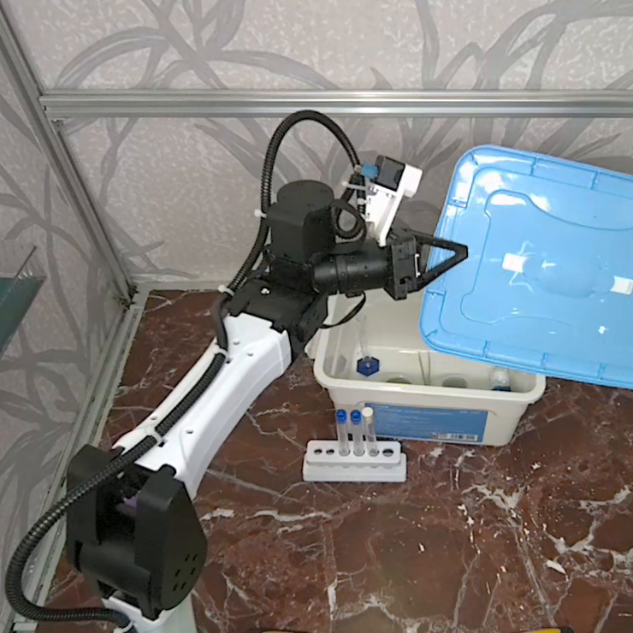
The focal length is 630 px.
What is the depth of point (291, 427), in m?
1.046
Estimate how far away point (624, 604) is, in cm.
86.5
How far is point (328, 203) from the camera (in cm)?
62.0
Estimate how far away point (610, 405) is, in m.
1.071
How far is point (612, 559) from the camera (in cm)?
90.4
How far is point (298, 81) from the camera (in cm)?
96.7
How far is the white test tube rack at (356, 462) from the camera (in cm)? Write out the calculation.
Real size ≈ 16.3 cm
Edge pixels: (303, 462), (409, 462)
Size in pixels = 409 - 303 = 106 px
Depth = focal length · real size / size in pixels = 630 · 16.3 / 106 = 96.9 cm
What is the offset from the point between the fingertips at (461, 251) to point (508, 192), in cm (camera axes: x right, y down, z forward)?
5.2, -6.5, -1.5
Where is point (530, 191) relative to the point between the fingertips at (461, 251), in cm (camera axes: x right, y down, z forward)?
7.8, -6.6, -1.4
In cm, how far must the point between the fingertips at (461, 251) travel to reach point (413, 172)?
11.2
